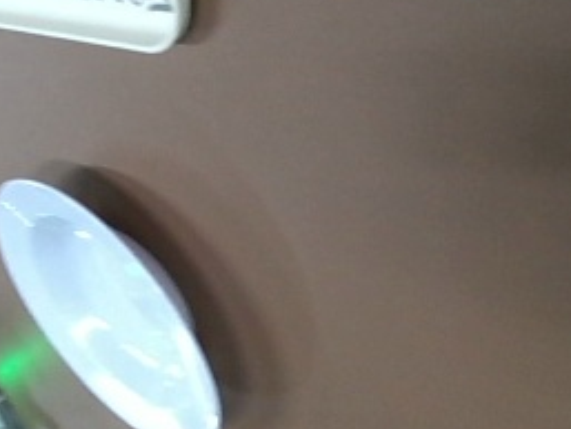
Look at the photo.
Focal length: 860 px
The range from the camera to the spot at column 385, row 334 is 419 millimetres.
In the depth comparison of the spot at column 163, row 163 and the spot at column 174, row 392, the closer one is the spot at column 163, row 163.
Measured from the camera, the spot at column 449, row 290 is 370 millimetres away.
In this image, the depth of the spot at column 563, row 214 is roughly 306 millimetres.
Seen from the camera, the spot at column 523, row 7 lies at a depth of 273 millimetres.
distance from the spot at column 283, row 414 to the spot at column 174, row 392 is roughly 90 millimetres
